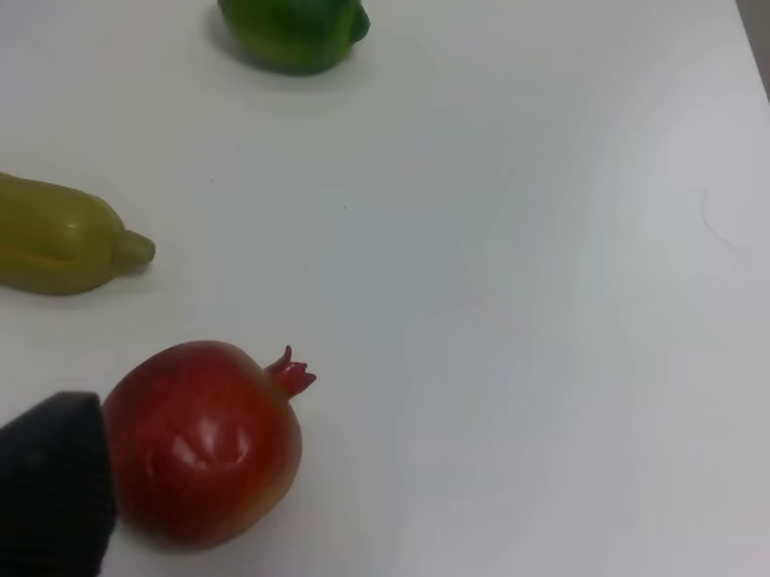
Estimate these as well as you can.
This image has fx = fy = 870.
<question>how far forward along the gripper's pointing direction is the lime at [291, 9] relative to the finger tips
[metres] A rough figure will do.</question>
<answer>0.40</answer>
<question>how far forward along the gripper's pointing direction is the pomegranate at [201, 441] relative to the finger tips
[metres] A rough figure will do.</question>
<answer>0.16</answer>
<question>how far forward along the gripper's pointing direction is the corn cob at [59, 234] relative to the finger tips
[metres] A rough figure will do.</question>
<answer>0.29</answer>
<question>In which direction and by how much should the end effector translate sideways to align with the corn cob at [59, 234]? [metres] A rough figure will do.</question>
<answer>0.18 to the left</answer>
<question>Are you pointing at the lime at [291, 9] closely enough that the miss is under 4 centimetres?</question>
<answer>No.</answer>
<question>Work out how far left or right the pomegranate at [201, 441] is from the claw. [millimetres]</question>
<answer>89 to the left</answer>
